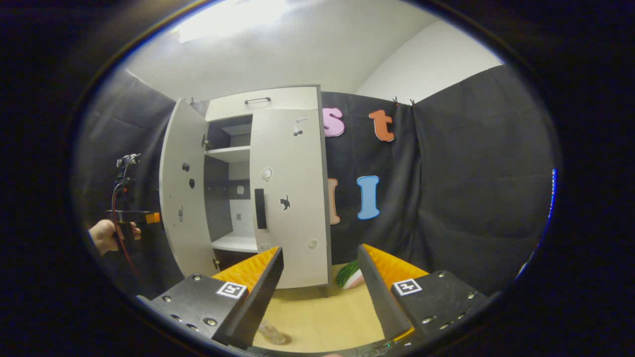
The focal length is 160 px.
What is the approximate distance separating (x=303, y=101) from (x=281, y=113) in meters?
0.16

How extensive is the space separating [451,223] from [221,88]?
11.158 feet

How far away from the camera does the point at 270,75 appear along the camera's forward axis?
6.053 ft

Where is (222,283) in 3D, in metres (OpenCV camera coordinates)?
(-0.059, 0.070, 0.065)

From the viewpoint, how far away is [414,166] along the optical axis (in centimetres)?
102.6

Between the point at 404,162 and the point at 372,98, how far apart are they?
0.62m

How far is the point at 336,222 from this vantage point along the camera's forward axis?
947mm

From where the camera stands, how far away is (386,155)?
1009 millimetres

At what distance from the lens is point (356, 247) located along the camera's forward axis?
968 millimetres

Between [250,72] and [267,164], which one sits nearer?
[267,164]

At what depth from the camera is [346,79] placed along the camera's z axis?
214.9 centimetres

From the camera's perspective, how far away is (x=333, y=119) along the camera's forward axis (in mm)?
963

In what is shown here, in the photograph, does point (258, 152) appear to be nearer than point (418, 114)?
Yes

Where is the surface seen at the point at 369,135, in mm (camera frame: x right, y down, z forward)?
(349, -360, 996)

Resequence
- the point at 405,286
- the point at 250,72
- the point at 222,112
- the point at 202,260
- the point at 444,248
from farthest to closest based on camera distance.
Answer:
the point at 250,72 > the point at 444,248 > the point at 222,112 > the point at 202,260 > the point at 405,286

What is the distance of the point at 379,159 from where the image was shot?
99.8cm

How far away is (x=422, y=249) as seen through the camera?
2.959ft

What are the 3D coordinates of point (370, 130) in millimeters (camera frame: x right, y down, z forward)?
(358, -409, 1000)

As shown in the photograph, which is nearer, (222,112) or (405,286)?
(405,286)

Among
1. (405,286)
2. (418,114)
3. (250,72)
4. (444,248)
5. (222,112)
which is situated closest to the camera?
(405,286)

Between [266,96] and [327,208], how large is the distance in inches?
23.52

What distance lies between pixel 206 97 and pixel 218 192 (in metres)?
2.67

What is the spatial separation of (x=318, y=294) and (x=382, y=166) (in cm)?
96.6
